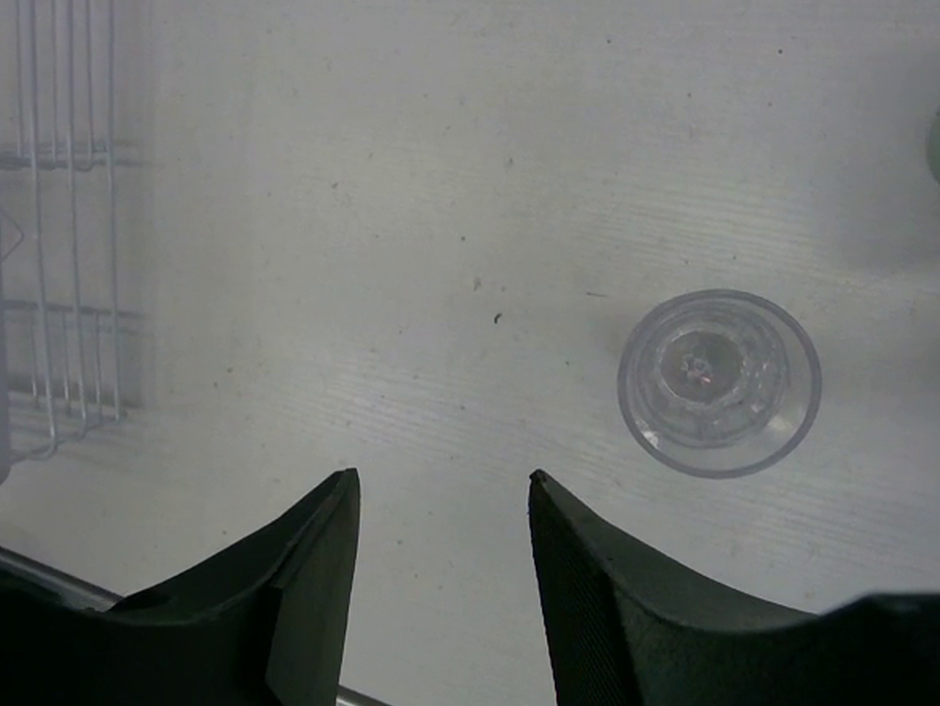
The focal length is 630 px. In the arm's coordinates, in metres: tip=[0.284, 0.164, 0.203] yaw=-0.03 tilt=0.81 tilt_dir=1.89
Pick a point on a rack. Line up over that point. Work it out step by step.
Rack: at (22, 294)
Going straight down, the gripper lands at: (566, 372)
Offset right in the image ≈ -0.392 m
Offset up in the image ≈ 0.043 m
Image right, in the arm's axes = (cos(yaw), sin(yaw)) = (cos(-0.03), sin(-0.03)) = (1.000, -0.030)
Image up, in the arm's axes = (-sin(yaw), cos(yaw)) = (0.030, 1.000)
Move = offset right × image right + offset up × image up = -0.392 × (1.000, -0.030) + 0.043 × (0.030, 1.000) = (-0.391, 0.055) m
Goal = tip + move = (0.284, 0.164) + (-0.391, 0.055) = (-0.107, 0.219) m
Distance to move = √((-0.391)² + 0.055²) = 0.395 m
Lined up already (within 0.02 m)? 0.395 ≥ 0.02, so no
